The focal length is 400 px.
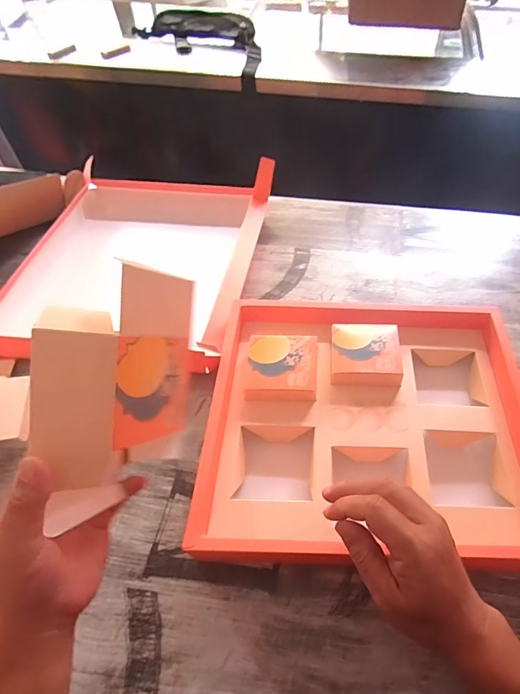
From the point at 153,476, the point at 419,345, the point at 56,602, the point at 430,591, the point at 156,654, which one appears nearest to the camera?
the point at 430,591

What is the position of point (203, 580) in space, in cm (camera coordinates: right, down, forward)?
(-5.5, 23.7, 39.3)

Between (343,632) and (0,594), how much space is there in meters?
0.279

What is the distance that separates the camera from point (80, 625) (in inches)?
14.86

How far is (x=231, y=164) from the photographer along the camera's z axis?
199.9cm

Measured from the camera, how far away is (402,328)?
21.73 inches

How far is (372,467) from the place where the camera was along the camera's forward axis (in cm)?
44.6

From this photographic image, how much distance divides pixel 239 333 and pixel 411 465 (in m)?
0.279

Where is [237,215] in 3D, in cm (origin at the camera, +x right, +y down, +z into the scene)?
(-3.3, -23.4, 77.7)

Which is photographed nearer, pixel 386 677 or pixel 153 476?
pixel 386 677

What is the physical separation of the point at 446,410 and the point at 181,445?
1.058 ft

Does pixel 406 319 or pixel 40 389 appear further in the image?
pixel 406 319

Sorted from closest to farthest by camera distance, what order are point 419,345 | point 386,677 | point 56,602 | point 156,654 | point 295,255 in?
point 56,602, point 386,677, point 156,654, point 419,345, point 295,255

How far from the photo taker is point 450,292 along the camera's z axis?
2.029 ft

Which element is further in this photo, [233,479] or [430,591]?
[233,479]

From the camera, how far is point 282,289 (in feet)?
2.147

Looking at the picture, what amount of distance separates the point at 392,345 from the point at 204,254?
388 mm

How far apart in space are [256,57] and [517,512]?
111.3cm

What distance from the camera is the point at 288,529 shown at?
398 millimetres

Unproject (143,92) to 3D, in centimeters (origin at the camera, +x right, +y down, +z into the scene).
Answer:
(-46.2, -104.2, 187.7)

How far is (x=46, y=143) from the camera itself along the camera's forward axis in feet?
6.471

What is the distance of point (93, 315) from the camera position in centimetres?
30.4

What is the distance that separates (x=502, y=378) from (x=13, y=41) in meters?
1.360
